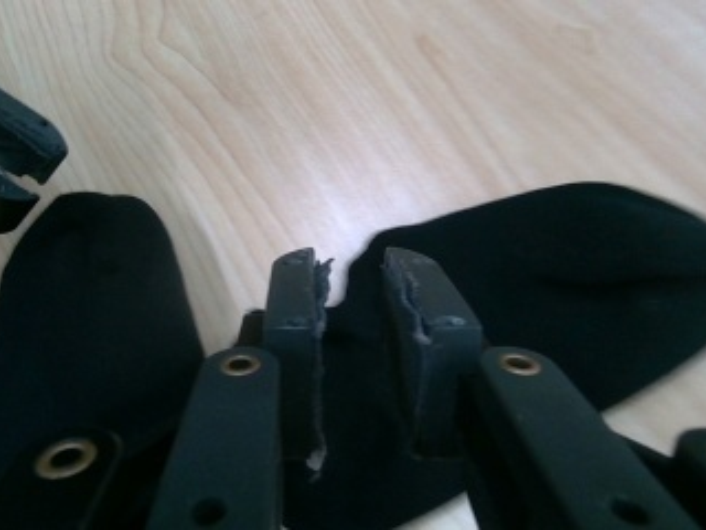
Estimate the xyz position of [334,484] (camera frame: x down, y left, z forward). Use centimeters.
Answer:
(6.5, 0.6, 14.2)

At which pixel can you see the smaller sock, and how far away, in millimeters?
[561,288], 175 millimeters

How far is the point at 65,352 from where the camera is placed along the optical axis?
0.154 meters

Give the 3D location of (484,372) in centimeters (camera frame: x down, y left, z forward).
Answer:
(1.5, -1.9, 7.1)

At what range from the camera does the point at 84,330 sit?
0.157m

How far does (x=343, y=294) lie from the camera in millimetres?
177

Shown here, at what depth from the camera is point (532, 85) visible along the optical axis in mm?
213

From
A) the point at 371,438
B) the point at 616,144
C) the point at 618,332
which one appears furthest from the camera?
the point at 616,144

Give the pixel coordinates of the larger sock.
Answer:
[87, 321]

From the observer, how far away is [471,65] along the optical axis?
219 millimetres

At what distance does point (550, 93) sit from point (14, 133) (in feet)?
0.679

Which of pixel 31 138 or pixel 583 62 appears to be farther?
pixel 583 62

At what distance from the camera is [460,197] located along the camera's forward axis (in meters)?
0.192

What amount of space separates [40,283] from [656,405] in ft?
0.706

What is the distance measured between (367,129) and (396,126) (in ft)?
0.040

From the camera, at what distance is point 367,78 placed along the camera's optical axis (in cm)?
21.8

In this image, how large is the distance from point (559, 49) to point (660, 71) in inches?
1.63

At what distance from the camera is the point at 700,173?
19.3 cm

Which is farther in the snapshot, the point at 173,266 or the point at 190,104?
the point at 190,104
